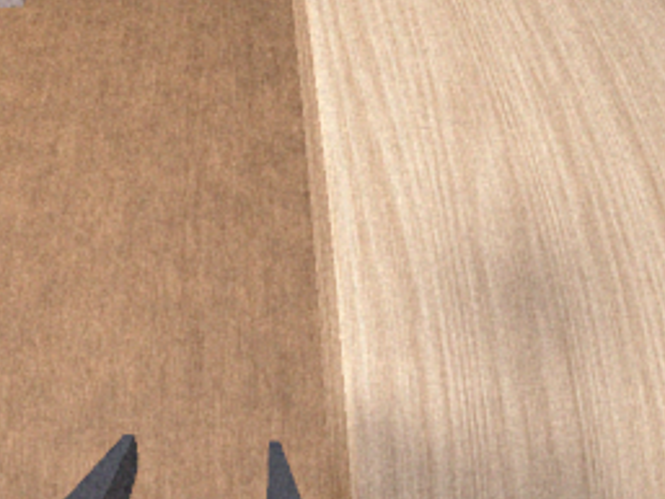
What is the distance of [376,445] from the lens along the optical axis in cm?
16.7

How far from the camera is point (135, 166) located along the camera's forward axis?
101.0 cm

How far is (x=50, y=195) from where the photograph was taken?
0.942 meters

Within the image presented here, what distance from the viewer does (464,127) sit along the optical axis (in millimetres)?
235

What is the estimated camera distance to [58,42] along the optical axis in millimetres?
1101

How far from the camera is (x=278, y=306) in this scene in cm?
95.9

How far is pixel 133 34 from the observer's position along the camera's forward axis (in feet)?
3.792

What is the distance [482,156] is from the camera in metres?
0.230

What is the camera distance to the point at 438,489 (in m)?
0.165
